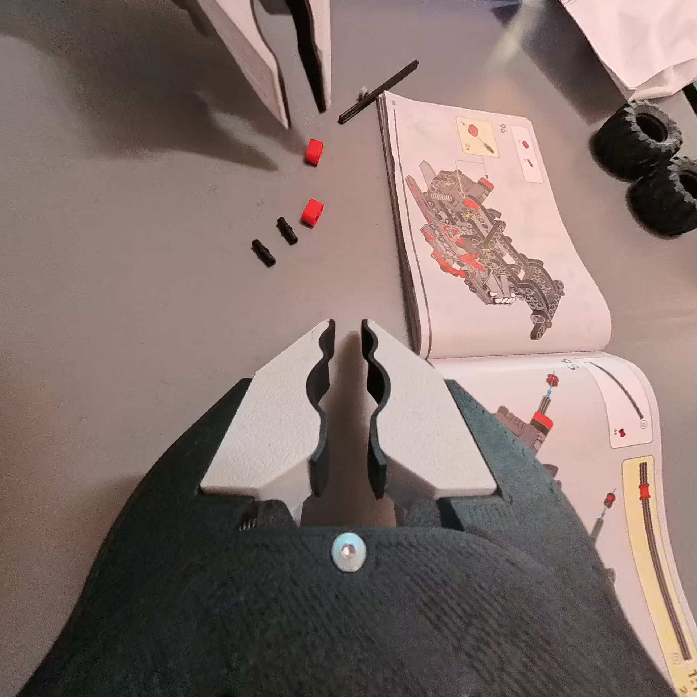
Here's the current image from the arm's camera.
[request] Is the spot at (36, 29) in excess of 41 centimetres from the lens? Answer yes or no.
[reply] No
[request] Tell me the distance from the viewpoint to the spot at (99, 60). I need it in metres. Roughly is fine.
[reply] 0.18 metres
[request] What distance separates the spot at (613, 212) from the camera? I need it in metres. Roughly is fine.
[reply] 0.23 metres
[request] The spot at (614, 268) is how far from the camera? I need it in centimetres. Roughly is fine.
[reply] 21 centimetres
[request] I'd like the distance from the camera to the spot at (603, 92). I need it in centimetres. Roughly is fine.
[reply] 27 centimetres
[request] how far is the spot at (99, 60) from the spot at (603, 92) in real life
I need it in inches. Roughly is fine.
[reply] 16 inches
